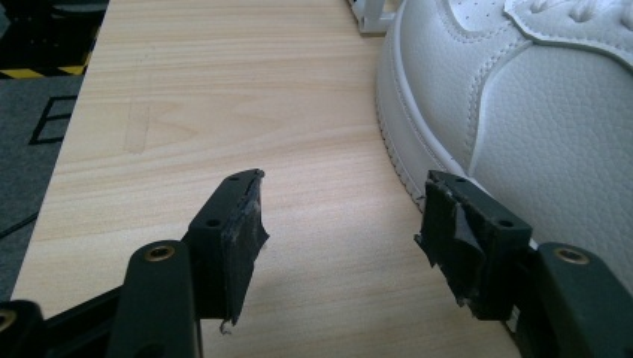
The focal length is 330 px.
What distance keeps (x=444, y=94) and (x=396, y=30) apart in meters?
0.061

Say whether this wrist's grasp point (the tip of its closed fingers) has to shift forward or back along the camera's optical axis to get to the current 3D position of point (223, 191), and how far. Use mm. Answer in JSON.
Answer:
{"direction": "back", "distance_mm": 27}

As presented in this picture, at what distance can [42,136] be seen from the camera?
89.8cm

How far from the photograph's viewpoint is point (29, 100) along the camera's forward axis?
971 mm

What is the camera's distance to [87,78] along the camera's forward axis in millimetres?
175

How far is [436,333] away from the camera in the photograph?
0.110 m

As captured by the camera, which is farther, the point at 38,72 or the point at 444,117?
the point at 38,72

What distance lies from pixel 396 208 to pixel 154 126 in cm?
12.1

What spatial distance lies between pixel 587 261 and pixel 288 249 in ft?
0.295

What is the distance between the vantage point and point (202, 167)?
145mm

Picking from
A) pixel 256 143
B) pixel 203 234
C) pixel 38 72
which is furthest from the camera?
pixel 38 72

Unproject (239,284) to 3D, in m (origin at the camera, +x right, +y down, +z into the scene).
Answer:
(-0.019, 0.025, 0.078)

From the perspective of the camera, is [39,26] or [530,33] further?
[39,26]

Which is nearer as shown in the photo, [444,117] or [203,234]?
[203,234]

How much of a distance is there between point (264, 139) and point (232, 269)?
9.4 centimetres

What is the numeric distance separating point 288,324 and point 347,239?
39mm

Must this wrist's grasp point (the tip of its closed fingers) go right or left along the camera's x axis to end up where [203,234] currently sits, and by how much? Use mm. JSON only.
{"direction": "left", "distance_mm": 33}

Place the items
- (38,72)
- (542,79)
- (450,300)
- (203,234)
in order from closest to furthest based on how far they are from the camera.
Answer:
(203,234) < (542,79) < (450,300) < (38,72)

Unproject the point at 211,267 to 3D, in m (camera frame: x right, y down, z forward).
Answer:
(-0.023, 0.019, 0.070)

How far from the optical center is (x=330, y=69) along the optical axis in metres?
0.192

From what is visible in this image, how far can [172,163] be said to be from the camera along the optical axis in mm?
146

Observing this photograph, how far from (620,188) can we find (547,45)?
48 mm

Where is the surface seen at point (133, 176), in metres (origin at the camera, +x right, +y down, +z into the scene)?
(-0.080, -0.001, 0.140)

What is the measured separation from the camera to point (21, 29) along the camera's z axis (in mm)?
1111

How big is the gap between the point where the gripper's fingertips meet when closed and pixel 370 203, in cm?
3.0

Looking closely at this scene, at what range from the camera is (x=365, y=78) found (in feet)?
0.623

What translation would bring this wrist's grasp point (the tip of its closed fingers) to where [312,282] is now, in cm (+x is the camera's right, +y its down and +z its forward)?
(-1.1, 3.0, 0.5)
